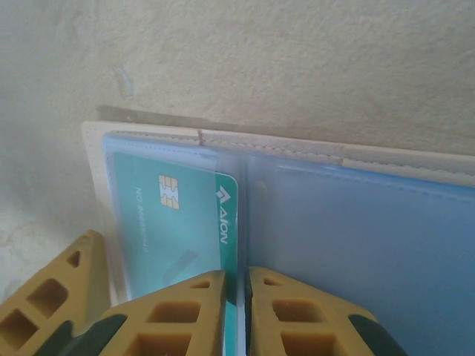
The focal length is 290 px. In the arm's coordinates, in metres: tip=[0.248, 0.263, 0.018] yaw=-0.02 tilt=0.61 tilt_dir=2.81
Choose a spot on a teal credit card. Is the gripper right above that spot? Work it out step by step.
Teal credit card: pixel (178, 222)
Where the gripper would land: (237, 281)
Error right in the picture ≈ -0.024 m
Error up in the picture ≈ 0.015 m
Picture right, in the arm's axes = (cos(yaw), sin(yaw)) = (cos(-0.02), sin(-0.02)) = (1.000, -0.020)
Picture up, in the arm's axes = (-sin(yaw), cos(yaw)) = (0.020, 1.000)
Move = error right × picture right + error up × picture up = -0.024 × (1.000, -0.020) + 0.015 × (0.020, 1.000) = (-0.024, 0.015) m
Target = tip + move = (0.248, 0.263) + (-0.024, 0.015) = (0.224, 0.278) m
Distance to move = √((-0.024)² + 0.015²) = 0.028 m
Lined up (within 0.02 m)? 0.028 ≥ 0.02, so no
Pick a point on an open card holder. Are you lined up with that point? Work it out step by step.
Open card holder: pixel (283, 144)
Where the gripper would land: (237, 281)
Error right in the picture ≈ 0.011 m
Error up in the picture ≈ 0.044 m
Picture right, in the arm's axes = (cos(yaw), sin(yaw)) = (cos(-0.02), sin(-0.02)) = (1.000, -0.020)
Picture up, in the arm's axes = (-sin(yaw), cos(yaw)) = (0.020, 1.000)
Move = error right × picture right + error up × picture up = 0.011 × (1.000, -0.020) + 0.044 × (0.020, 1.000) = (0.012, 0.044) m
Target = tip + move = (0.248, 0.263) + (0.012, 0.044) = (0.260, 0.307) m
Distance to move = √(0.012² + 0.044²) = 0.046 m
Lined up (within 0.02 m)? 0.046 ≥ 0.02, so no
